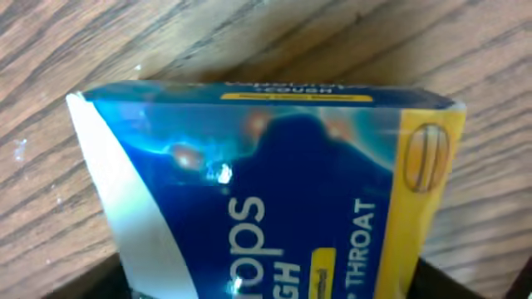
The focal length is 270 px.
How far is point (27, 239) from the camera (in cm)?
11.2
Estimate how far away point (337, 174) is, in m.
0.053
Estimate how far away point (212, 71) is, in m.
0.082
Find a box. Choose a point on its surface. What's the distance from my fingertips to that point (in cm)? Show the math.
Where the fingertips would meet: pixel (263, 247), depth ≈ 9.5 cm
Box: pixel (290, 183), depth ≈ 5.4 cm
Forward = object depth - fingertip depth = 5.4 - 9.5 = -4.1 cm
Right of the fingertips ≈ 0.6 cm
Down from the fingertips ≈ -2.8 cm
Straight-line distance = √(forward² + right² + down²) = √((-4.1)² + 0.6² + (-2.8)²) = 5.0 cm
